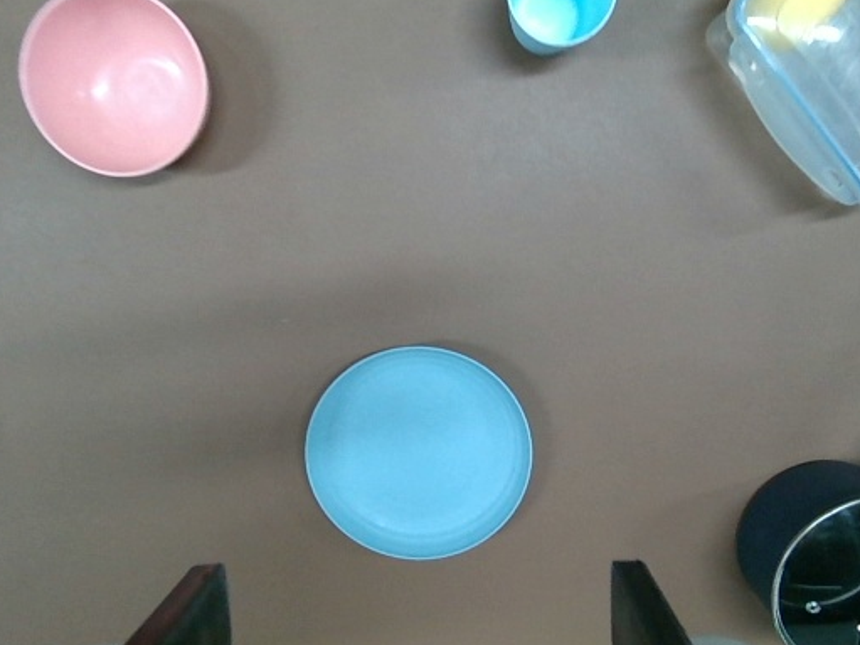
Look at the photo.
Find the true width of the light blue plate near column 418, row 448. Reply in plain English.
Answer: The light blue plate near column 418, row 448 is roughly 20.1 cm across.
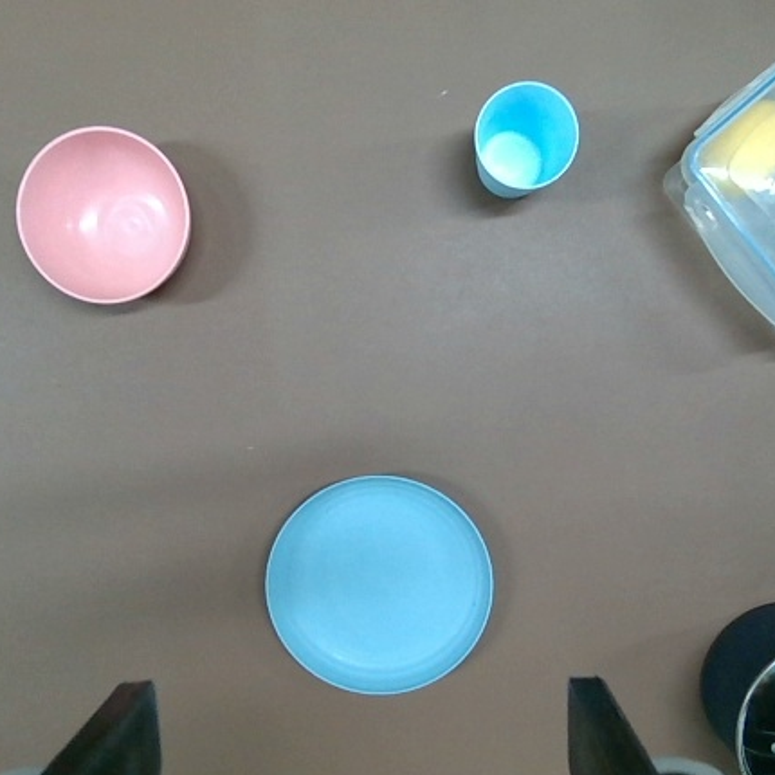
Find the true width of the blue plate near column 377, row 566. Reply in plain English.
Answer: The blue plate near column 377, row 566 is roughly 20.2 cm across.
